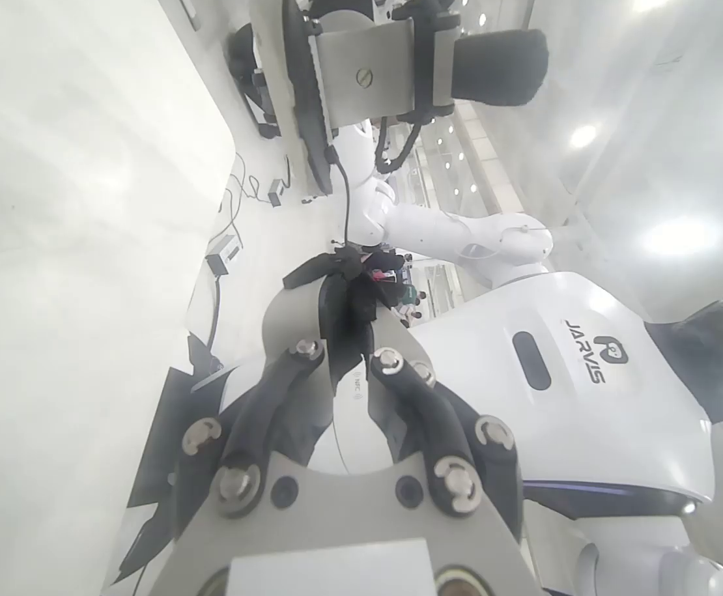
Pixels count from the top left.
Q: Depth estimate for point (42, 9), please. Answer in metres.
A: 0.28 meters
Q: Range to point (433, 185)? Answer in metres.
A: 5.81 meters
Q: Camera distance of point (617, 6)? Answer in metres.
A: 3.47 meters
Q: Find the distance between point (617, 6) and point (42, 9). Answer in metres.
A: 5.74 meters
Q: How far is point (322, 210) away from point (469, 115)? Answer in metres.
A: 4.02 meters
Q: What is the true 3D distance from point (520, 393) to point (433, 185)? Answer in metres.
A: 6.09 meters
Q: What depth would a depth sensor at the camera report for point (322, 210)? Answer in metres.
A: 4.04 meters
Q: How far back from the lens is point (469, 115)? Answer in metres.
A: 5.72 meters
